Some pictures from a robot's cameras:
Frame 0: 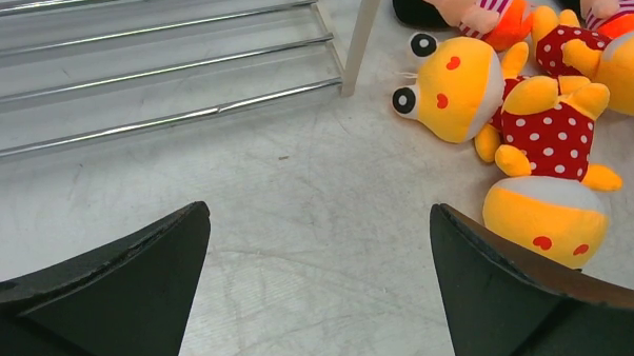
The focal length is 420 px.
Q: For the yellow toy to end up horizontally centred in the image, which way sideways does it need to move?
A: Left
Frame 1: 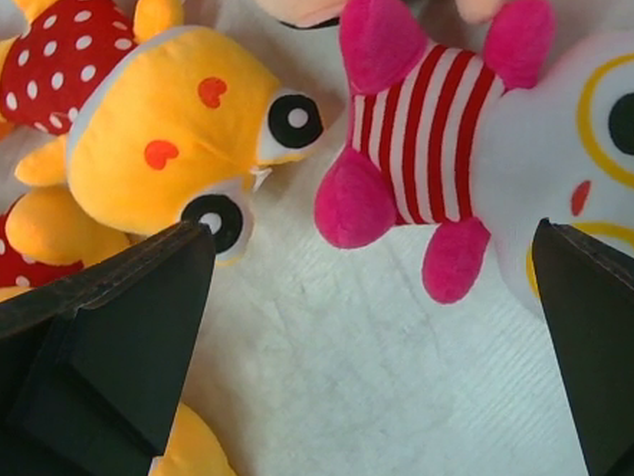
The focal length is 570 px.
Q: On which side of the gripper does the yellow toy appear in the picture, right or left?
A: Left
